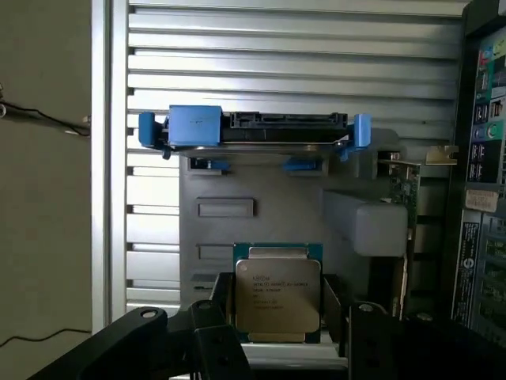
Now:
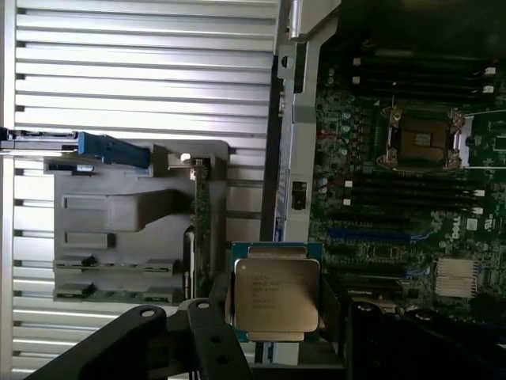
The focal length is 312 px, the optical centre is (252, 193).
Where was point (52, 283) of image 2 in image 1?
[176, 307]
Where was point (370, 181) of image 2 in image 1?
out of view
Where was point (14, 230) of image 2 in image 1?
[126, 243]
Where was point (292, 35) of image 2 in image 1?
out of view
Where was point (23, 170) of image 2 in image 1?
[133, 169]
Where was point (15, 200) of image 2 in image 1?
[127, 206]
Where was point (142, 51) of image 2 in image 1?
[290, 17]
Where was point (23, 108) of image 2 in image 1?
[136, 90]
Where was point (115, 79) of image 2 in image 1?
[255, 53]
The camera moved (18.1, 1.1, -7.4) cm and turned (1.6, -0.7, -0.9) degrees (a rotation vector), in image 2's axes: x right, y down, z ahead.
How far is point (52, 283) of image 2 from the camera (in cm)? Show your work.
Match in image 1: (176, 307)
Lens distortion: small
With the camera's turn undone = (176, 307) rotated by (-1.6, 0.7, 0.9) degrees = (177, 315)
Shift in x = 177 − 52 = 125 px
Pixels from centre = 177 − 252 = -75 px
Depth = (focal length × move right − pixels from centre × move ahead) / shift = (312 × 18.1 − (-75) × (-7.4)) / 125 = (5647.2 − 555) / 125 = 5092.2 / 125 = 40.7 cm
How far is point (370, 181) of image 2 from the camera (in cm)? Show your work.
Match in image 1: out of view, so can't triangulate
Depth by eye ≈ 36.2 cm
